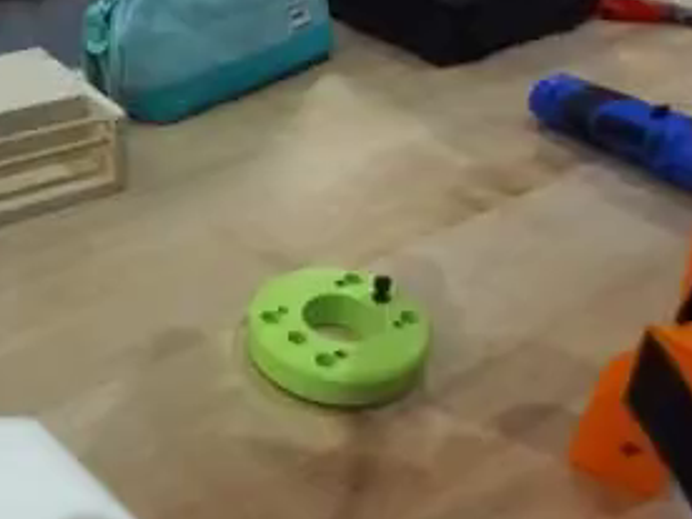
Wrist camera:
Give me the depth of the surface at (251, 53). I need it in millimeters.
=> roughly 683 mm
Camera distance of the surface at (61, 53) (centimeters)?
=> roughly 137.5 cm
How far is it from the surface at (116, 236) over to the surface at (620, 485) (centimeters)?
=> roughly 29.0 cm
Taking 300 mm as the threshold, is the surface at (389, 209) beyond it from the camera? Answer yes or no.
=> yes
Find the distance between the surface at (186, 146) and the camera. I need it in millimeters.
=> roughly 612 mm
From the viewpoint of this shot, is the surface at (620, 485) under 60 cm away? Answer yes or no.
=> yes
